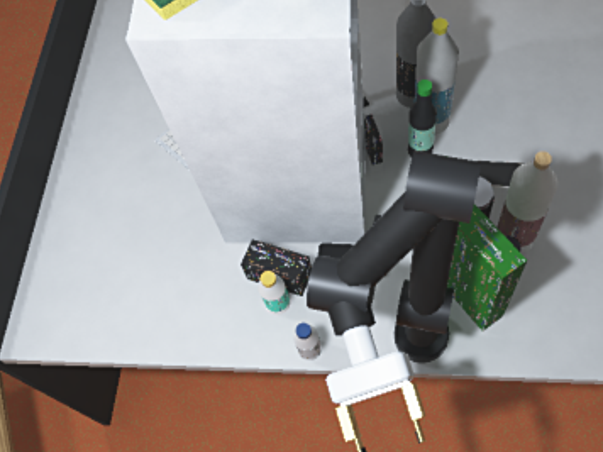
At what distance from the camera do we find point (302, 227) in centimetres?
146.8

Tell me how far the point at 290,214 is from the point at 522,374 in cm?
57.8

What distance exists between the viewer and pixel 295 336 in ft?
4.347

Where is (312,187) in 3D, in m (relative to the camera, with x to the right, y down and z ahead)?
(0.022, -0.074, 1.320)

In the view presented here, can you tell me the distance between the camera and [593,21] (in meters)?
1.740

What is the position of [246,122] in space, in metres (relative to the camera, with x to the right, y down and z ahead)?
(-0.088, -0.168, 1.155)

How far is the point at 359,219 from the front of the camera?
1421 millimetres

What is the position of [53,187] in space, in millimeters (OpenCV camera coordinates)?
(-572, -87, 1676)

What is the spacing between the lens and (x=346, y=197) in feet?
4.414

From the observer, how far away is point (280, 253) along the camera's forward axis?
1.436 meters

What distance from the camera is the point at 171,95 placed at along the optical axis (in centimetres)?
110.8

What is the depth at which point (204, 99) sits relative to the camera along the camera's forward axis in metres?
1.109

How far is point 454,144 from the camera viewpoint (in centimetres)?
160.8

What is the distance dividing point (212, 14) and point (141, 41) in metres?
0.106

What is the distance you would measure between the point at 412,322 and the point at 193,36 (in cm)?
59.9
